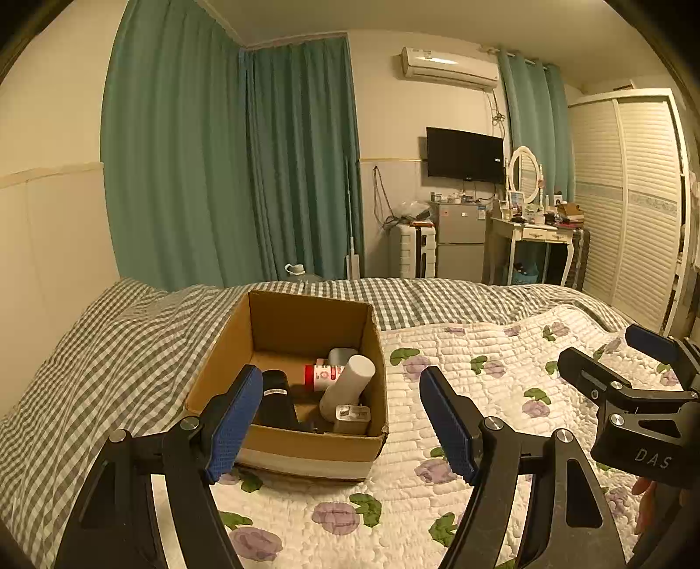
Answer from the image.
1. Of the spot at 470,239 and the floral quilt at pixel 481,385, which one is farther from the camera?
I'd go with the spot at 470,239.
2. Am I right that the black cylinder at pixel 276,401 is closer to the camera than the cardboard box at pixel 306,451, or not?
no
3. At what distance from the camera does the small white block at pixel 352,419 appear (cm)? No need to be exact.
27cm from the camera.
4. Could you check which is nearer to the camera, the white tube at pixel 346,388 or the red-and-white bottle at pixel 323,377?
The white tube is nearer.
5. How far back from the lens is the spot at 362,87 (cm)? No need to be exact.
Roughly 174cm from the viewpoint.
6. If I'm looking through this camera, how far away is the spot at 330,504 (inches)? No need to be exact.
Maybe 8in.
